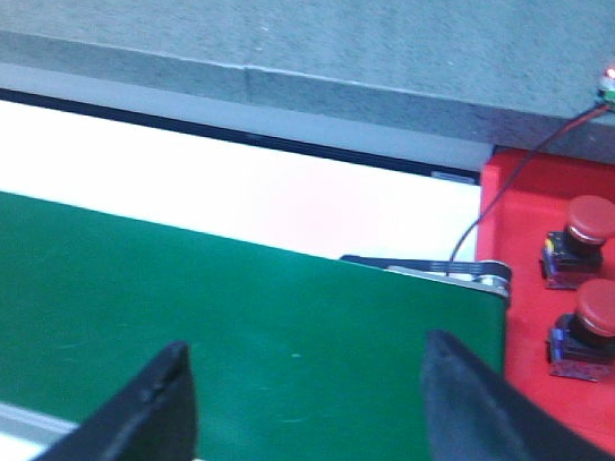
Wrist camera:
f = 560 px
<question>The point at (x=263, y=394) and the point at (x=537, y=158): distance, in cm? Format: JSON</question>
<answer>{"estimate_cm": 31.0}</answer>
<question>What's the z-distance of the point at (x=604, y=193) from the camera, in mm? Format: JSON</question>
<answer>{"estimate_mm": 479}</answer>
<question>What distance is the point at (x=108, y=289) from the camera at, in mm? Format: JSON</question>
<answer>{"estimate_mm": 363}</answer>
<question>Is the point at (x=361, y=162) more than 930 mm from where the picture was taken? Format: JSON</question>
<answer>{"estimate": false}</answer>
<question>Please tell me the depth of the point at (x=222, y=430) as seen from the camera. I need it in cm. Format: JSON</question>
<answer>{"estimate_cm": 30.7}</answer>
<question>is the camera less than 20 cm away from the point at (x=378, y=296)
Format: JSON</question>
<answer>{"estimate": false}</answer>
